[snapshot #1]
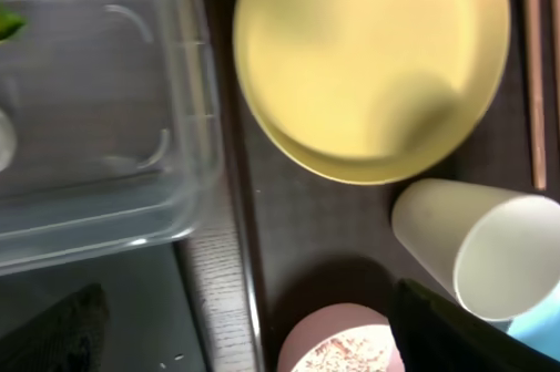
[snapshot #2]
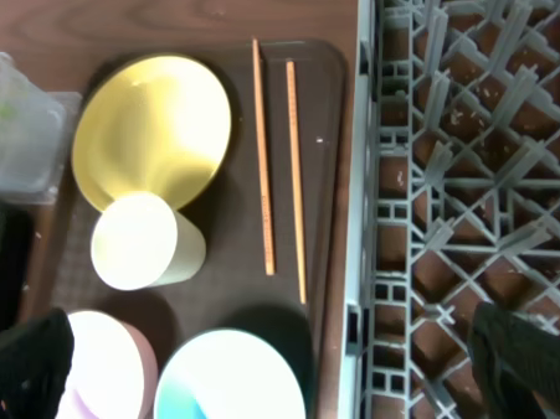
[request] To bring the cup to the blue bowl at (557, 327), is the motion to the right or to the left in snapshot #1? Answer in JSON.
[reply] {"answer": "right"}
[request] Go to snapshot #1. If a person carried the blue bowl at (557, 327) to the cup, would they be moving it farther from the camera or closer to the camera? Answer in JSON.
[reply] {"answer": "closer"}
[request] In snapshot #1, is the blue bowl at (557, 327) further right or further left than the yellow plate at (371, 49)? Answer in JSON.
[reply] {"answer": "right"}
